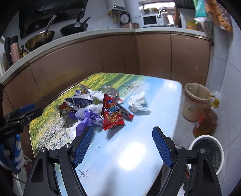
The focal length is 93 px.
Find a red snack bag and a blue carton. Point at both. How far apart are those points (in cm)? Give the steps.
Red snack bag: pixel (113, 114), depth ≈ 23.2 cm
Blue carton: pixel (79, 102), depth ≈ 29.1 cm
Offset in the image plane ≈ 12.4 cm
Depth offset = 29.1 - 23.2 = 5.9 cm
Distance = sqrt(offset in the image plane^2 + depth offset^2) = sqrt(12.4^2 + 5.9^2) = 13.7 cm
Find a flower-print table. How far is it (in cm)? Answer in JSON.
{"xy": [135, 151], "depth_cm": 18.2}
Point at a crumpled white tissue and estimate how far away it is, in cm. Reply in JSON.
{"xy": [138, 104], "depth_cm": 26.0}
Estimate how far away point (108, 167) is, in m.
0.157
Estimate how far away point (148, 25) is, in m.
1.158
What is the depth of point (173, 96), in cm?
30.0
